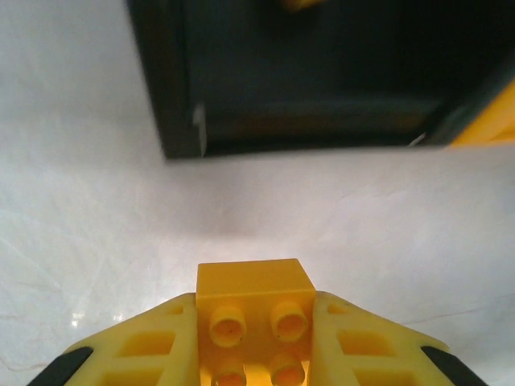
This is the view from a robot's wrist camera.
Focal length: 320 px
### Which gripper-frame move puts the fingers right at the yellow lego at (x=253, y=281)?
left: 0.1 cm, up: 1.3 cm, back: 0.2 cm

